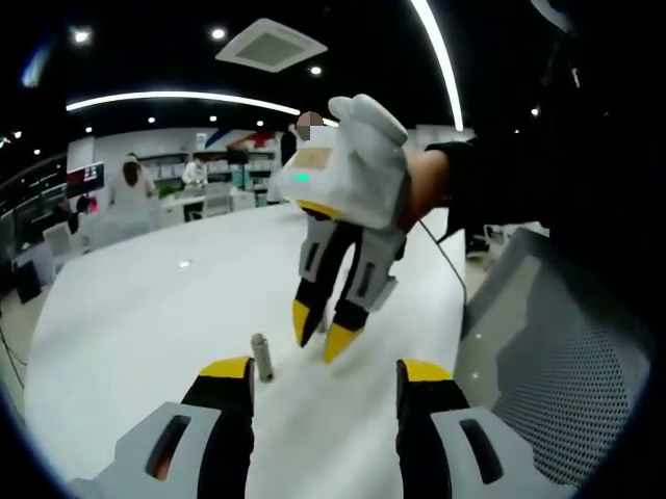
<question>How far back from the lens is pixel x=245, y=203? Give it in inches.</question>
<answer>121.9in.</answer>
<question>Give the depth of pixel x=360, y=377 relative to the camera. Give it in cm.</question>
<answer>20.7cm.</answer>
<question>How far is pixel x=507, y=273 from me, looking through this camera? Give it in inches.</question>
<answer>10.1in.</answer>
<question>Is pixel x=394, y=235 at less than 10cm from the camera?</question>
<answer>No.</answer>
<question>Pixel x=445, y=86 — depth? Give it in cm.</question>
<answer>242.3cm.</answer>
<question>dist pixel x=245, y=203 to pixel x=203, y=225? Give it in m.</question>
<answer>2.393m.</answer>
